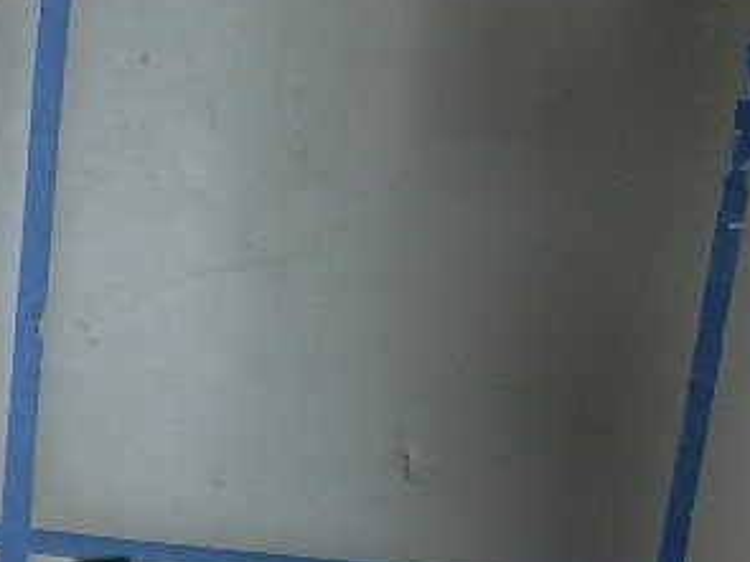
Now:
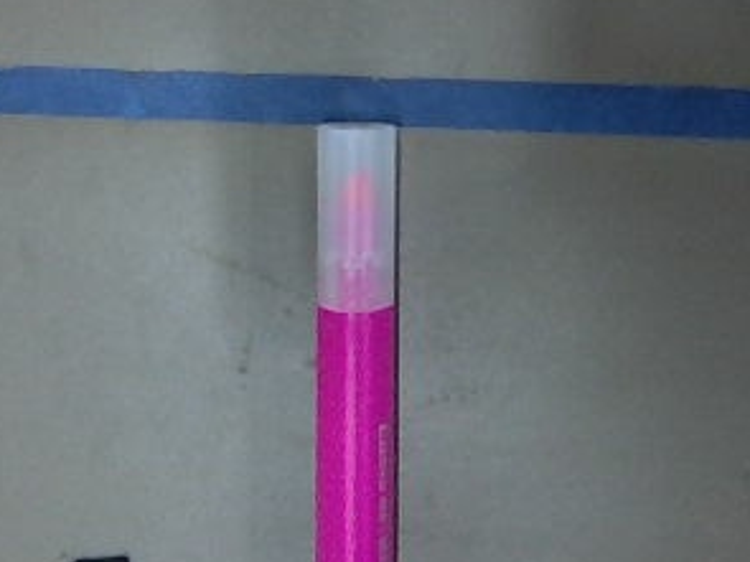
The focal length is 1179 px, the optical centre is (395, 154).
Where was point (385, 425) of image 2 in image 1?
out of view
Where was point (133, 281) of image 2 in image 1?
out of view
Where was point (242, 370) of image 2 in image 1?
out of view
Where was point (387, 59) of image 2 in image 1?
out of view
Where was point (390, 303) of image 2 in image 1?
out of view
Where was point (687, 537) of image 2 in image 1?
out of view
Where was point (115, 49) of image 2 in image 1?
out of view
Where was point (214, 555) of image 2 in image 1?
out of view
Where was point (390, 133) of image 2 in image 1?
out of view
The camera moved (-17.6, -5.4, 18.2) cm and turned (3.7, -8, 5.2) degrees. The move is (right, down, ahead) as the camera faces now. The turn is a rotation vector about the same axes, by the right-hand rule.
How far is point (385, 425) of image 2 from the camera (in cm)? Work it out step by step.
In image 1: out of view, so can't triangulate
Depth by eye ≈ 23.3 cm
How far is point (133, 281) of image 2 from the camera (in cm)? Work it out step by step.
In image 1: out of view, so can't triangulate
Depth by eye ≈ 24.3 cm
